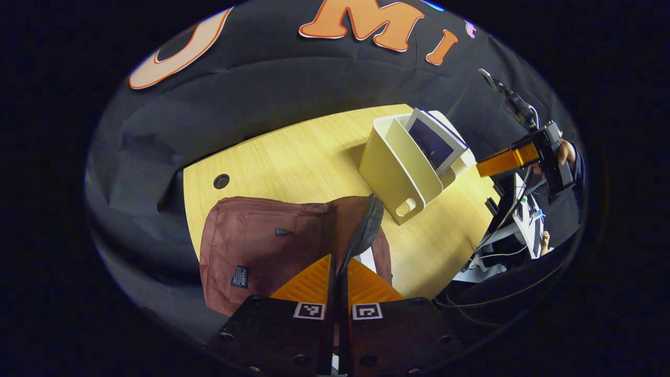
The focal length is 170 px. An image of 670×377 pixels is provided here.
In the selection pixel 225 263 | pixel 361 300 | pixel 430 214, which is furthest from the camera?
pixel 430 214

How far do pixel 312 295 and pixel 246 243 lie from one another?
0.299m

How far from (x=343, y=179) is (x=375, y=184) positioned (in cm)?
9.6

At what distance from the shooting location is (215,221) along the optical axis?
0.314 m

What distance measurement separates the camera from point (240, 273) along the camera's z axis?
27.8cm

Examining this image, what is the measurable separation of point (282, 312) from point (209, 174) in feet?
1.886

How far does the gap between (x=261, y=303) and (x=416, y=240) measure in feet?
1.495

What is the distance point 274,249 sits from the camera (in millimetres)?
319

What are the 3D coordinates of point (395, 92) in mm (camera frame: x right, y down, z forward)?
(298, -545, 631)

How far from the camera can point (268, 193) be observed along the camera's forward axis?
44.7cm

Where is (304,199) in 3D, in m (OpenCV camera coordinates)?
(-0.080, 0.023, 0.449)

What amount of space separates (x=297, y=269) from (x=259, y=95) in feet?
1.641

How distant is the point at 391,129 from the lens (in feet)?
1.355

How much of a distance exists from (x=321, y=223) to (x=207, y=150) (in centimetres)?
47.5

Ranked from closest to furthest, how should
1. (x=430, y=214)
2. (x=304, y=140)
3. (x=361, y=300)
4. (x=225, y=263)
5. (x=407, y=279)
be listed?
(x=361, y=300)
(x=225, y=263)
(x=407, y=279)
(x=430, y=214)
(x=304, y=140)

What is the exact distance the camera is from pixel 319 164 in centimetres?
51.7

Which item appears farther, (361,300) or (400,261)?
(400,261)

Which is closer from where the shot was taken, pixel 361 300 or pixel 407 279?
pixel 361 300

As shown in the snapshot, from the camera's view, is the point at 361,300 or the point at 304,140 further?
the point at 304,140

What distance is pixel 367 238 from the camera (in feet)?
0.451

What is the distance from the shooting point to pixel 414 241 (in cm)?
41.5

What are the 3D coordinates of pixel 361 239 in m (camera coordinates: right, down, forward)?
(0.023, 0.045, 0.136)

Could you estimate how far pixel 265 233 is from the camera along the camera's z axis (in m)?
0.332
